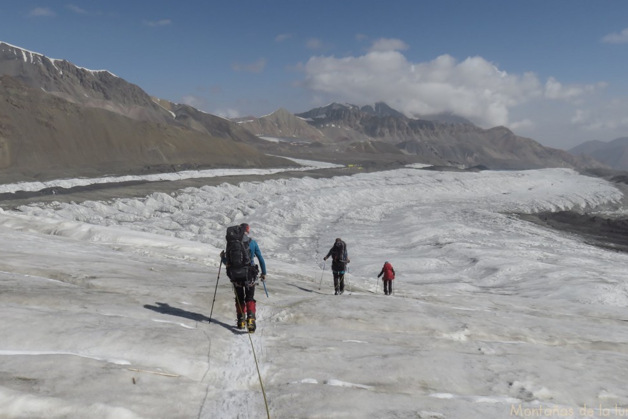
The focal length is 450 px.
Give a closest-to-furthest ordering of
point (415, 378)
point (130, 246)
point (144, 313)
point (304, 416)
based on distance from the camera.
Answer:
point (304, 416)
point (415, 378)
point (144, 313)
point (130, 246)

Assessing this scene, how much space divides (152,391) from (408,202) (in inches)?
2420

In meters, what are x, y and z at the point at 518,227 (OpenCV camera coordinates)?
(20.48, 1.77, 45.22)

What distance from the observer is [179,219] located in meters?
43.3

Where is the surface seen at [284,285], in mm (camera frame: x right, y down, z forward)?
(-925, 2384, 14199)

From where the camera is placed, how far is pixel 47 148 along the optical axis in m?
80.1

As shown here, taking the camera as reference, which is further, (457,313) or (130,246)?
(130,246)

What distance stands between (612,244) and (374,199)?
104 feet

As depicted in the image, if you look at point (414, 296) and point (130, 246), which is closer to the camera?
point (414, 296)

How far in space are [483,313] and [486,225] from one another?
121 feet

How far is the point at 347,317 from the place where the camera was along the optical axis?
370 inches

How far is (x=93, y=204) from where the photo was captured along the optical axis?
43.1 meters

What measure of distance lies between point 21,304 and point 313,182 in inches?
2696

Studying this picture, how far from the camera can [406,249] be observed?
3440 cm

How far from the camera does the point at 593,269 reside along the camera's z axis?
2426cm

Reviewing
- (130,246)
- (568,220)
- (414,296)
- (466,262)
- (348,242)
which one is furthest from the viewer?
(568,220)

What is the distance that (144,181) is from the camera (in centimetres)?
6656

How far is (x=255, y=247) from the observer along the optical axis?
871 centimetres

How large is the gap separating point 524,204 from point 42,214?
6281 cm

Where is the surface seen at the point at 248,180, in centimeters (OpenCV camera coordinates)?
(-1005, -450, 6980)

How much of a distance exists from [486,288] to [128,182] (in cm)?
5480

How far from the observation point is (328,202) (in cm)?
5713

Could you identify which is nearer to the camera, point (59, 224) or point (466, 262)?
point (59, 224)
